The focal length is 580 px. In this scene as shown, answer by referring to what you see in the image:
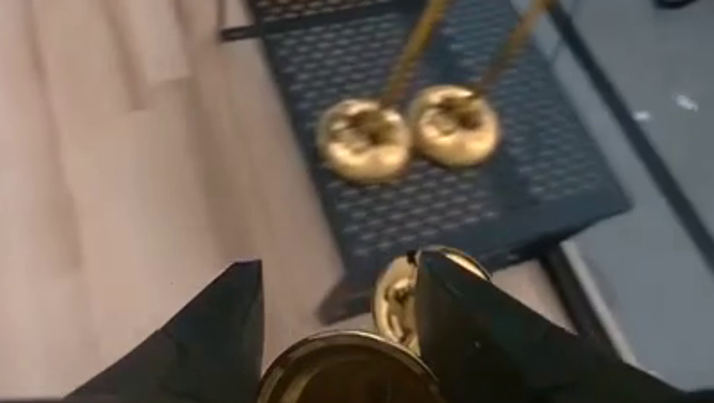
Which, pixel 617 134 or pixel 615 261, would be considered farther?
pixel 617 134

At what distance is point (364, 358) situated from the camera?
0.093m

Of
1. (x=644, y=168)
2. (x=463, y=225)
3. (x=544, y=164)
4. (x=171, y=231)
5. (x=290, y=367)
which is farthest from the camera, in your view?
(x=644, y=168)

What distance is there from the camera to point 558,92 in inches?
18.47

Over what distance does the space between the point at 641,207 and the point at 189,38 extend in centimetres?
143.6

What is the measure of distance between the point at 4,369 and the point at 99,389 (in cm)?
44.6

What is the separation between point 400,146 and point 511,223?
92 mm

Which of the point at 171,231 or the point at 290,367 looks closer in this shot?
the point at 290,367

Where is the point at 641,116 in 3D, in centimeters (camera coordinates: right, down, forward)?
(82.3, -25.2, 180.2)

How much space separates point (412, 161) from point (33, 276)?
317 mm

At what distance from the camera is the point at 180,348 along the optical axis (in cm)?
6.7

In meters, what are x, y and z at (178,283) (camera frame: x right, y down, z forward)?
(-0.149, 0.069, 0.476)

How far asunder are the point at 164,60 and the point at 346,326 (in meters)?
0.312

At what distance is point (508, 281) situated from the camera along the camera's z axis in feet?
1.787

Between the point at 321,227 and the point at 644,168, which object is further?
the point at 644,168

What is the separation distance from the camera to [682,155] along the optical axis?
177.1cm

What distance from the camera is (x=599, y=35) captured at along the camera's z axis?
75.30 inches

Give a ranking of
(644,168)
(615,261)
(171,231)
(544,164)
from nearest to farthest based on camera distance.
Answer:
(544,164) < (171,231) < (615,261) < (644,168)

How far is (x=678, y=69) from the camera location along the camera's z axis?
1.919 m

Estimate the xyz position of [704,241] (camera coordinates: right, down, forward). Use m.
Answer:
(0.908, 0.105, 1.657)

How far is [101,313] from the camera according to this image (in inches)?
17.76

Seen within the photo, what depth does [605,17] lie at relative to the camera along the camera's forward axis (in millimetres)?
1954

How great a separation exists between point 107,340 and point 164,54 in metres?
0.284
